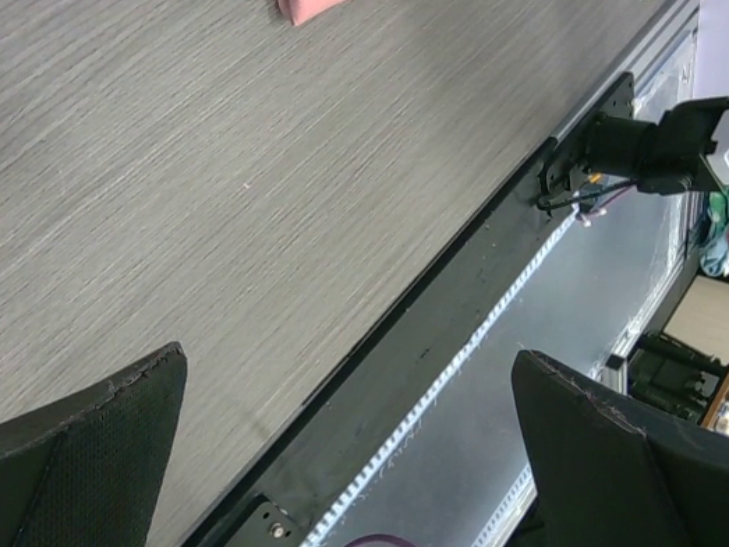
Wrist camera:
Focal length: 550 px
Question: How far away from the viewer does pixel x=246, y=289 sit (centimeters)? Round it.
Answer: approx. 35cm

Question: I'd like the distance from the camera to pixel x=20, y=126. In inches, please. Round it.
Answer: approx. 9in

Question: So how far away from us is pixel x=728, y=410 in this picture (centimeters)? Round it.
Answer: approx. 261cm

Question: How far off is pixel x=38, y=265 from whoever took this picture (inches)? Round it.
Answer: approx. 10in

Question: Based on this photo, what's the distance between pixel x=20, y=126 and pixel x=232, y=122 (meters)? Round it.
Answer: approx. 0.11m

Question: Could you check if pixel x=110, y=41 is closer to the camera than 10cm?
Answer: nope

